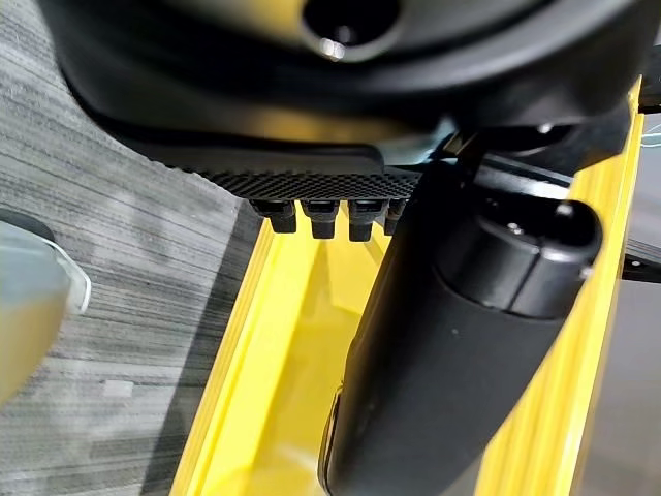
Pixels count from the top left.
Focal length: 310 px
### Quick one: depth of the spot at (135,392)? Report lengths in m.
0.592m

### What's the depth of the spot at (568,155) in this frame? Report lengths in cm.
6.0cm

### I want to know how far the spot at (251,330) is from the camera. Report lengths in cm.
51.4cm

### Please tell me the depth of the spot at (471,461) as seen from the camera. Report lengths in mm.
94mm

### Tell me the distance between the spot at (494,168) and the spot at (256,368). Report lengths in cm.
53.7cm

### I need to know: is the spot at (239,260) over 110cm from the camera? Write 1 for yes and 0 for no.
0

